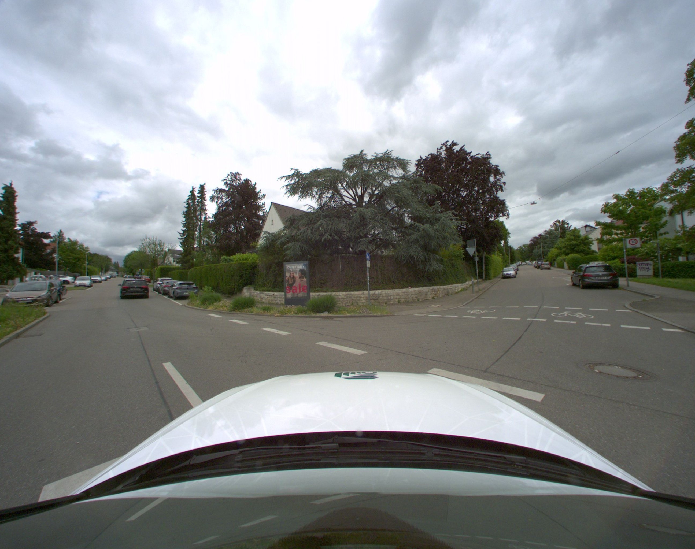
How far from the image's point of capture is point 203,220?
1851 inches

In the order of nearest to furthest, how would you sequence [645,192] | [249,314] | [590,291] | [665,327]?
[665,327] < [249,314] < [590,291] < [645,192]

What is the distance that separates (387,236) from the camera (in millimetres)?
15663

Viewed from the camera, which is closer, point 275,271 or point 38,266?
point 275,271

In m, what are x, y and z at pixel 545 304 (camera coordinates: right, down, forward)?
(8.34, 1.36, 11.23)

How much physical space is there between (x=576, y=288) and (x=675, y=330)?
1302 centimetres

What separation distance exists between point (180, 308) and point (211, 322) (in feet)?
22.9

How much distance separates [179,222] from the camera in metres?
46.0

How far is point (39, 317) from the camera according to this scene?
36.2 ft

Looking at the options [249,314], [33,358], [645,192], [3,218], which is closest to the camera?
[33,358]

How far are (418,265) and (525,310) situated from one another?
8.81 meters

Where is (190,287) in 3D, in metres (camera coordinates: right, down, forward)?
(-13.02, 1.12, 20.87)

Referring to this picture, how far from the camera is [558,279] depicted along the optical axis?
2671 cm

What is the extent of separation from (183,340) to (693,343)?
37.2ft

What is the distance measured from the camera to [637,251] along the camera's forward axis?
28332 mm

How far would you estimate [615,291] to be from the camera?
14.6m

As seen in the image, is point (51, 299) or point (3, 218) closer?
point (51, 299)

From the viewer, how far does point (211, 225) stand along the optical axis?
142ft

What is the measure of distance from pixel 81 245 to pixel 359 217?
87965 millimetres

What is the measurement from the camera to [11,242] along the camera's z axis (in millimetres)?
31401

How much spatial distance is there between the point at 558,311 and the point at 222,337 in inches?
447

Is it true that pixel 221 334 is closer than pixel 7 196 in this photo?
Yes

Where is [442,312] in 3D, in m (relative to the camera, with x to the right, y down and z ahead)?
(3.87, 1.70, 11.19)
